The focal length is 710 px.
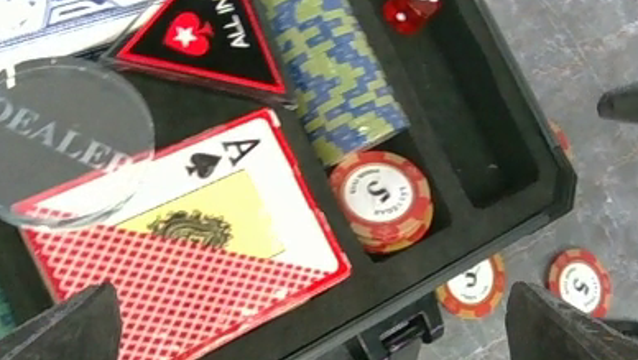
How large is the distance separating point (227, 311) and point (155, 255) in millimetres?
29

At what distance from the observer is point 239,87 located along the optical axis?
24.9 cm

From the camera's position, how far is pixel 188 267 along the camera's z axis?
226 mm

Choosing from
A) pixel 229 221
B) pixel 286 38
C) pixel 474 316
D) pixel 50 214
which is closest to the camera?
pixel 50 214

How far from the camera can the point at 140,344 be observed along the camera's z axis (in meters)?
0.214

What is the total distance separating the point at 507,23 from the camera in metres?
0.386

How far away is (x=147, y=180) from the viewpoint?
22.8 centimetres

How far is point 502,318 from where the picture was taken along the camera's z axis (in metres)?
0.342

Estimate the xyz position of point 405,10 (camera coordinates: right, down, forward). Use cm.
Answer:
(3.7, -7.2, 30.8)

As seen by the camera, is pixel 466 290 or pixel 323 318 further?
pixel 466 290

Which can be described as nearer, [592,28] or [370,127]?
[370,127]

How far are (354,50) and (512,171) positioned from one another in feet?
0.327

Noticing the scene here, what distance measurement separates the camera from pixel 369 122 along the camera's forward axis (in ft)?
0.831

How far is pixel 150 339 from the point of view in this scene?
0.707 feet

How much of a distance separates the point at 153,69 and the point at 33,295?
8.1cm

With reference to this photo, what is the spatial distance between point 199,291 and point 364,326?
0.062m

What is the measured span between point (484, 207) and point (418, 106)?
0.158 ft

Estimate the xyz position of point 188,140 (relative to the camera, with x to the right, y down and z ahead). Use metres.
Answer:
(-0.043, -0.013, 0.237)

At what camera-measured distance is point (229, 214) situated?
9.25 inches

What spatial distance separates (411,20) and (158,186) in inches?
5.58

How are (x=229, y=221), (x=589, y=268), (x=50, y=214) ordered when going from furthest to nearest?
(x=589, y=268)
(x=229, y=221)
(x=50, y=214)

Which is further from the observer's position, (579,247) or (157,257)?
(579,247)

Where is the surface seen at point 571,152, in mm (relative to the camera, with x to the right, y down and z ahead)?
(135, -15, 381)
